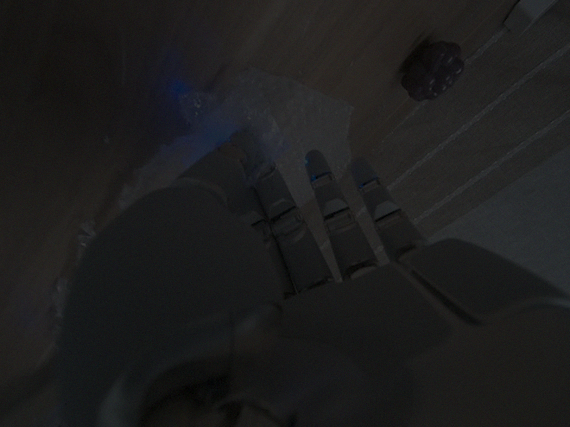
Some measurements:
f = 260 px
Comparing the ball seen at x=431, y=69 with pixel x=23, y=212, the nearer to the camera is pixel x=23, y=212.
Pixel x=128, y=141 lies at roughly 14.3 cm from the camera.
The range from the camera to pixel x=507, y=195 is 60.7 cm.
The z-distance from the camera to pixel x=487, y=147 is 61.2 cm.
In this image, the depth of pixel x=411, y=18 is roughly 25.3 cm.
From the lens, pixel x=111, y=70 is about 11.0 cm away.
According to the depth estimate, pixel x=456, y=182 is 64.6 cm from the camera.
